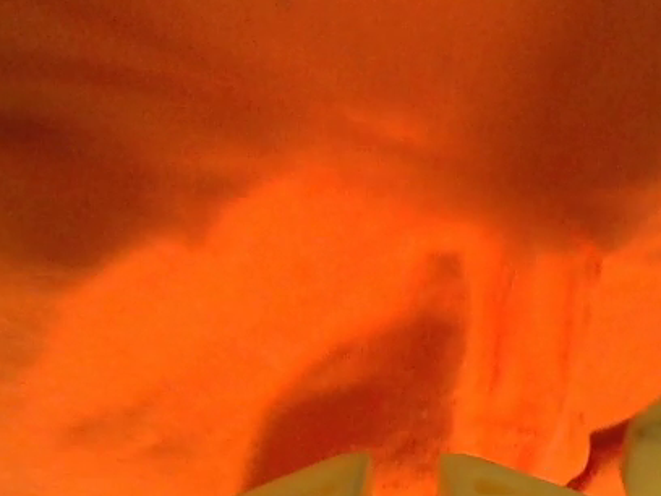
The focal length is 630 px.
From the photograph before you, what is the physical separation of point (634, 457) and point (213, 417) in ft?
0.288

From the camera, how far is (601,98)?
166 mm

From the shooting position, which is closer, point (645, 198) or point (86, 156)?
point (86, 156)

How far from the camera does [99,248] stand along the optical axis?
12.0 cm

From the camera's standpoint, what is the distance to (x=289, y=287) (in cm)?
14.4

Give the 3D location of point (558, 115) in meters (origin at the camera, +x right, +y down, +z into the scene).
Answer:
(0.059, -0.035, 0.160)

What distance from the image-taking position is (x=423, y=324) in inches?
6.31

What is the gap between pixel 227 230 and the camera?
0.438ft

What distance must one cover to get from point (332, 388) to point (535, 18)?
10.2cm

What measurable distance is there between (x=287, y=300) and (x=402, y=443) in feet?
0.179

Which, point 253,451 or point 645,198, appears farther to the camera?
point 645,198

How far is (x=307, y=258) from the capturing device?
0.472 ft

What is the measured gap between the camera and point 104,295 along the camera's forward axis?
4.89 inches

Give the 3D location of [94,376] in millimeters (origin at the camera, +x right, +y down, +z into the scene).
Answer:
(-46, 25, 129)

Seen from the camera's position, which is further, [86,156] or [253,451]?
[253,451]

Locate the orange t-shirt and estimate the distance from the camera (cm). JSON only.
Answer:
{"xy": [357, 185], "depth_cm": 14.3}

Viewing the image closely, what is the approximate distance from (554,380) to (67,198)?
13.9 cm

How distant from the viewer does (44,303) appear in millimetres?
120
